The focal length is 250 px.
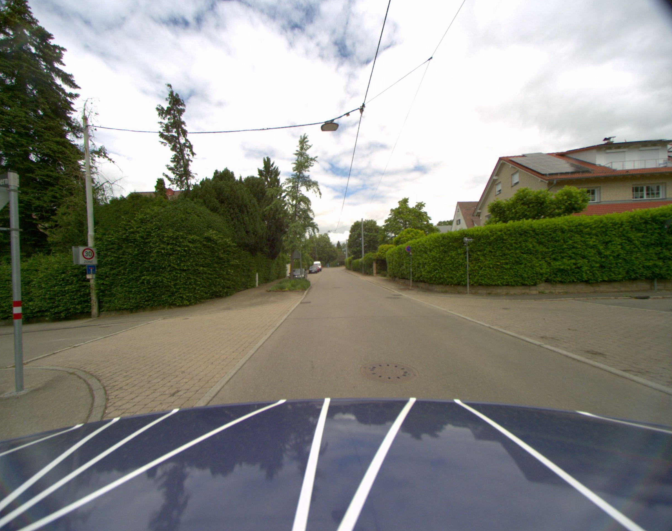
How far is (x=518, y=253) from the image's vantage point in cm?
1168

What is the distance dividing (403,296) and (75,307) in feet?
51.9

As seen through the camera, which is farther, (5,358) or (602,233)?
(602,233)

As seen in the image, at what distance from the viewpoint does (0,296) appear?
446 inches

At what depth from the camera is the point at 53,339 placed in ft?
27.8

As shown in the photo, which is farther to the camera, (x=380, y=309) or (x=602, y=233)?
(x=602, y=233)

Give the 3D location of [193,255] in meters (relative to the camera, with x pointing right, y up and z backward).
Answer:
(-7.31, 0.49, -12.72)

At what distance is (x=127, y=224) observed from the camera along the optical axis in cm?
1171

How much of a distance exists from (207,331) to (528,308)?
10942 mm

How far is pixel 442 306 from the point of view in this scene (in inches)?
396

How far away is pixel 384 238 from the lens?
1533 inches

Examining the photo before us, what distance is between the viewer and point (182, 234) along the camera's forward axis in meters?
13.0

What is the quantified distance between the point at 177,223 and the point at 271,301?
608 cm

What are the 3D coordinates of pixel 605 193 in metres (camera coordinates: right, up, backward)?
(20.83, 5.53, -20.41)

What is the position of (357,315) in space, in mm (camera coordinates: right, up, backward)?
(710, -1683, -8424)

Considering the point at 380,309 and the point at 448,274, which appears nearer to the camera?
the point at 380,309

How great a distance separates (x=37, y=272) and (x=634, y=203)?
37.9 metres

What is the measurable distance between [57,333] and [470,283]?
60.2ft

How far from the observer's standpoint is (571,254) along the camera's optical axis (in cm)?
1140

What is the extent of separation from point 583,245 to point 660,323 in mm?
5844

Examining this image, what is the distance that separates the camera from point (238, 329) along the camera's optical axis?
304 inches
